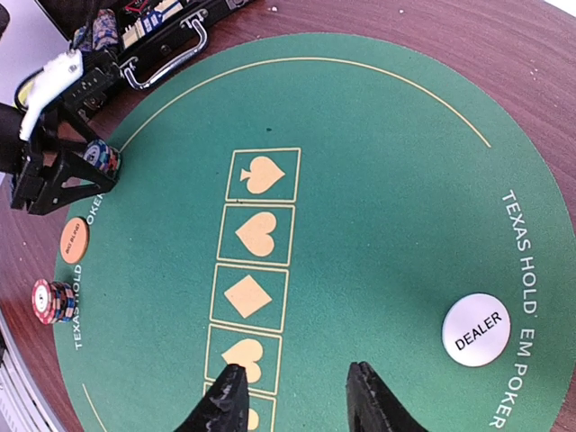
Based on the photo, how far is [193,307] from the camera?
213 mm

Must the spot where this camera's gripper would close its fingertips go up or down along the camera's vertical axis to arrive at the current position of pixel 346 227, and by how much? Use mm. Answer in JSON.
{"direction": "up", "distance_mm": 46}

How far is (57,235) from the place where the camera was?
28.0 centimetres

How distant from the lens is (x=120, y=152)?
11.02 inches

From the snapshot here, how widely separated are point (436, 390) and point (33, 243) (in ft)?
1.475

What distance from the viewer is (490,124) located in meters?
0.194

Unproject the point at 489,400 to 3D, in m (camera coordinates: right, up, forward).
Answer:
(0.128, -0.122, 0.144)

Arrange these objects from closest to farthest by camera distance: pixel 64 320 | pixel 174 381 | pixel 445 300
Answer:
pixel 445 300 → pixel 174 381 → pixel 64 320

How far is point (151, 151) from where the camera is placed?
26.7cm

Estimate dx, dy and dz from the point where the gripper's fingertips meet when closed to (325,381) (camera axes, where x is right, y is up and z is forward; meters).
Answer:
(0.020, -0.054, 0.085)

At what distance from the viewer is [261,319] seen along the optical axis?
19.9 cm

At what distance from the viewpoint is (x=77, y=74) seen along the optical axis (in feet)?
0.545

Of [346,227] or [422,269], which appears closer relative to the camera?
[422,269]

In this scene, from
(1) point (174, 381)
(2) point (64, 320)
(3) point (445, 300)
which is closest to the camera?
(3) point (445, 300)

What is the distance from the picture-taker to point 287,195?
8.60 inches

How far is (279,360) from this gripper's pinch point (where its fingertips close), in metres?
0.105

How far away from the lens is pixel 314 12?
0.894ft

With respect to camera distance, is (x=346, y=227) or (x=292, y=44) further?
(x=292, y=44)

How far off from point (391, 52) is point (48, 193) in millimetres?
317

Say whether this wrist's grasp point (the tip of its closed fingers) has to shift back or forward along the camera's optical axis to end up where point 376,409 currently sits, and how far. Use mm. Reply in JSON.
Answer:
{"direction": "back", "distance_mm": 30}

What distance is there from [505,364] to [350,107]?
21.8 cm

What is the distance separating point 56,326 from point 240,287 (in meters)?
0.232

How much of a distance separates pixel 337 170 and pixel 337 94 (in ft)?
0.221

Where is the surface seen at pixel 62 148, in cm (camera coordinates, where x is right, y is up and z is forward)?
(-18.5, 5.3, 19.4)

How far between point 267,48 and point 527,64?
0.252 m

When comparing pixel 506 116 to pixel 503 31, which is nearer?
pixel 506 116

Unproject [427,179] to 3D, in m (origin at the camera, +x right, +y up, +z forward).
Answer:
(0.093, 0.024, 0.196)
